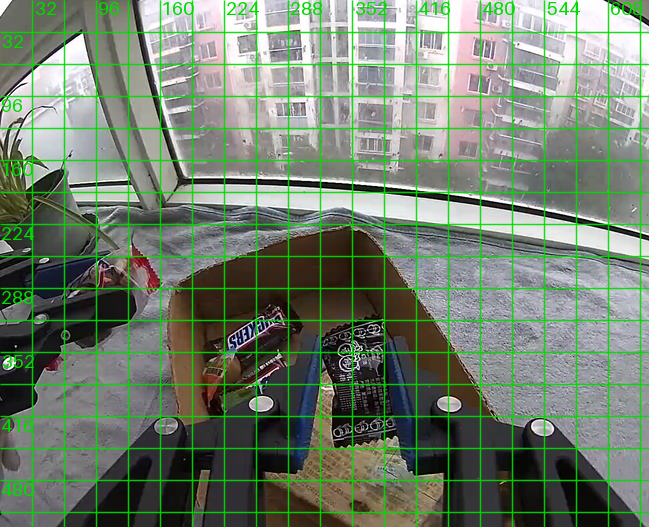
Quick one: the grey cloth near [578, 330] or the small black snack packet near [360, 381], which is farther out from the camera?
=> In terms of distance to the camera, between the small black snack packet near [360, 381] and the grey cloth near [578, 330] the larger belongs to the grey cloth.
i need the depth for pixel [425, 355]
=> The distance between the camera and pixel [425, 355] comes out to 204 mm.
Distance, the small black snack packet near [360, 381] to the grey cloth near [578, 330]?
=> A straight line from the small black snack packet near [360, 381] to the grey cloth near [578, 330] would be 265 mm long.
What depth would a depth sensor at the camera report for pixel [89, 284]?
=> The photo places pixel [89, 284] at a depth of 117 mm.
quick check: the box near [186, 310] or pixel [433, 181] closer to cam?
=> Between the box near [186, 310] and pixel [433, 181], the one that comes first in depth is the box near [186, 310].
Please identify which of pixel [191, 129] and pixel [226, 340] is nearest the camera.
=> Of pixel [191, 129] and pixel [226, 340], the camera is closer to pixel [226, 340].
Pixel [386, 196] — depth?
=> From the lens, pixel [386, 196] is about 356 mm away.
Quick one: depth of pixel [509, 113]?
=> Looking through the camera, pixel [509, 113] is about 254 mm away.
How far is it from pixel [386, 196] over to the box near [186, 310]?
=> Measured in 3D, the distance from pixel [386, 196] to the box near [186, 310] is 247 mm.
